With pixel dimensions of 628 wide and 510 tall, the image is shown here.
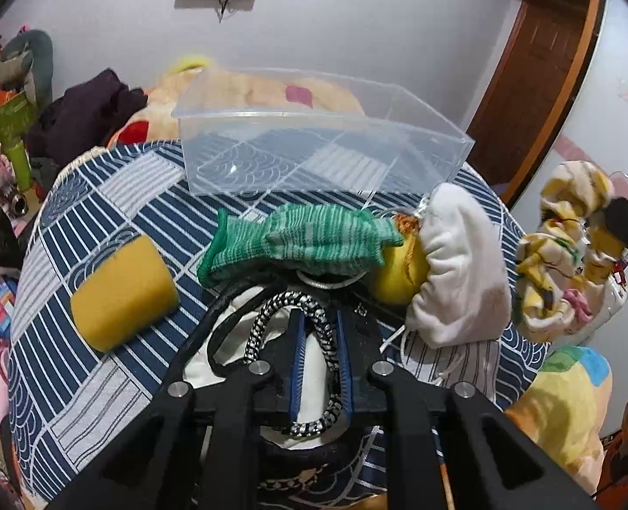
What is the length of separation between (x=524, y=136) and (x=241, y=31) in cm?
198.0

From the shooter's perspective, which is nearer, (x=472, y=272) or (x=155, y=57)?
(x=472, y=272)

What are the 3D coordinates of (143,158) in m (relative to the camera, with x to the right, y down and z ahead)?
(-0.179, -0.099, 0.224)

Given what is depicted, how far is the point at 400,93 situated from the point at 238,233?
293 millimetres

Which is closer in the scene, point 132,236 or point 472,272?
point 472,272

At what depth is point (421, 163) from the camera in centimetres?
22.0

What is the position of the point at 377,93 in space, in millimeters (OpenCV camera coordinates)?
(83, -215, 303)

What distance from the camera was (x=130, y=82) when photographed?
0.94m

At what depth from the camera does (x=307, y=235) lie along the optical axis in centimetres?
12.6

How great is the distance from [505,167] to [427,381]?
214.8cm

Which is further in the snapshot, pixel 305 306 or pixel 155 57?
pixel 155 57

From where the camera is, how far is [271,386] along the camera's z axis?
75 millimetres

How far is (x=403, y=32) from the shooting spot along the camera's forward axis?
1169mm

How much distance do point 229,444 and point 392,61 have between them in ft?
6.22

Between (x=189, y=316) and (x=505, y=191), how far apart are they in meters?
1.48

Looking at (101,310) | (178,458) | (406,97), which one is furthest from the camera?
(406,97)

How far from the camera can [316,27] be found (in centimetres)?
106.8

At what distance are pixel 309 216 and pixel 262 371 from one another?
0.252ft

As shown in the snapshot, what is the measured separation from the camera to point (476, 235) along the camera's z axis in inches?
4.86

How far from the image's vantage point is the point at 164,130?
46.7 cm

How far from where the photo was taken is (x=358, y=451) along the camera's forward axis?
10.4 cm

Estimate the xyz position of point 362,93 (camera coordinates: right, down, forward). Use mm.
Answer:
(62, -212, 301)

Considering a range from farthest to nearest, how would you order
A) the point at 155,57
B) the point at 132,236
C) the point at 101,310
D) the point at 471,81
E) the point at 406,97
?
the point at 471,81 → the point at 155,57 → the point at 406,97 → the point at 132,236 → the point at 101,310
